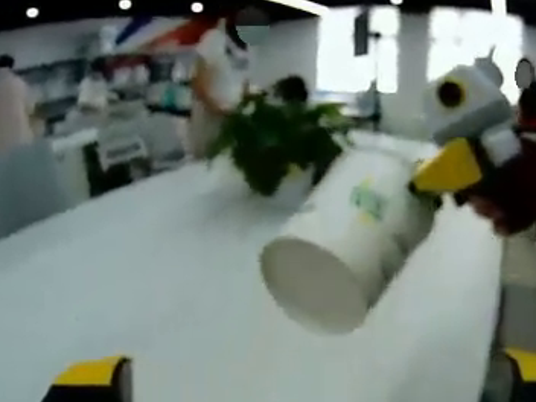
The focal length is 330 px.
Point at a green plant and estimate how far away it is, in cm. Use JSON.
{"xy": [268, 137], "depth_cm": 71.3}
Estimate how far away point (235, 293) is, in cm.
54.4
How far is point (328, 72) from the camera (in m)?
5.175
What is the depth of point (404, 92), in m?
4.825
